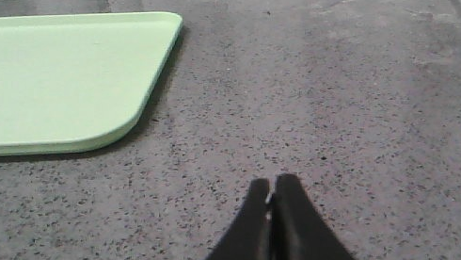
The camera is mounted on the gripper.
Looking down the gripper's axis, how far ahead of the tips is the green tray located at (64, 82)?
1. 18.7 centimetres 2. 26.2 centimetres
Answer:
2
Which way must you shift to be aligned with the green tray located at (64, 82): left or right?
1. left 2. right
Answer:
1
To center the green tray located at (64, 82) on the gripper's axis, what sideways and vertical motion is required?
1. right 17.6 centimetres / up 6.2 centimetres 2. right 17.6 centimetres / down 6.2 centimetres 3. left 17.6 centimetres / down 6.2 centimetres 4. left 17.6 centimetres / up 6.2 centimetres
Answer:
3
